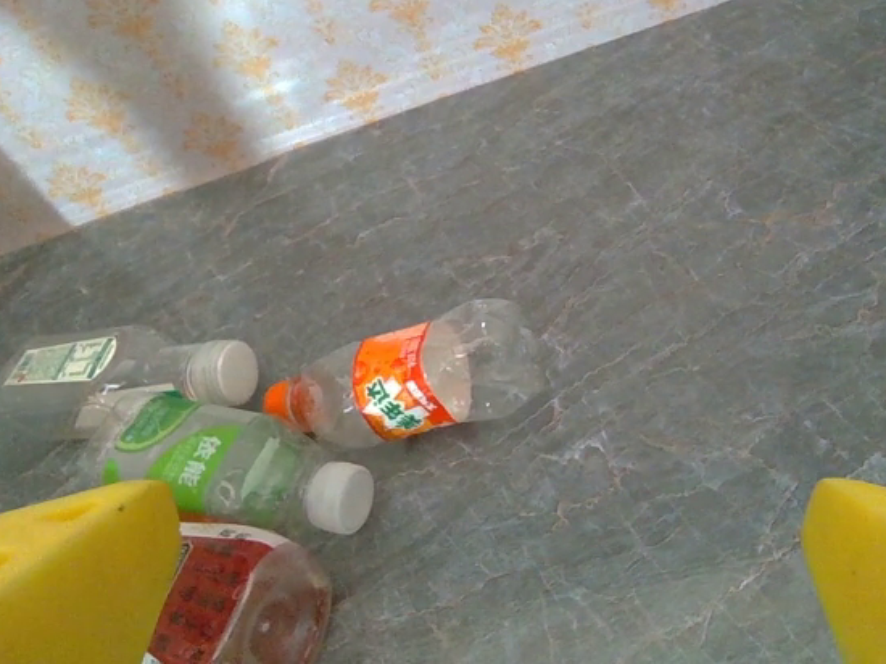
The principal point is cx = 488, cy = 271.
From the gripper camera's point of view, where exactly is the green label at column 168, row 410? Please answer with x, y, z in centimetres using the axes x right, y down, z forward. (-17.3, 7.5, 33.9)
